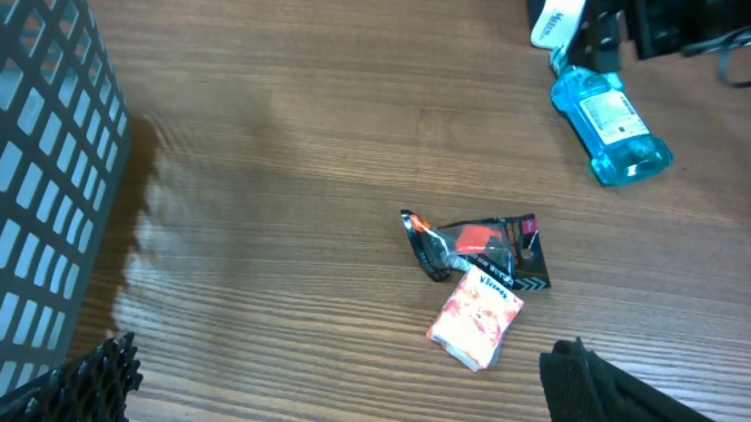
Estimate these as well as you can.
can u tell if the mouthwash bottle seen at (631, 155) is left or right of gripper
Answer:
right
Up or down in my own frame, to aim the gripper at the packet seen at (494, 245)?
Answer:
down
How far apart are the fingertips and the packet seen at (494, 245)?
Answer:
32.1cm
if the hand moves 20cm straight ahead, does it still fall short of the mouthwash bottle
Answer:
yes
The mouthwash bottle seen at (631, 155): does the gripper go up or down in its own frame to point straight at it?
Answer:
down
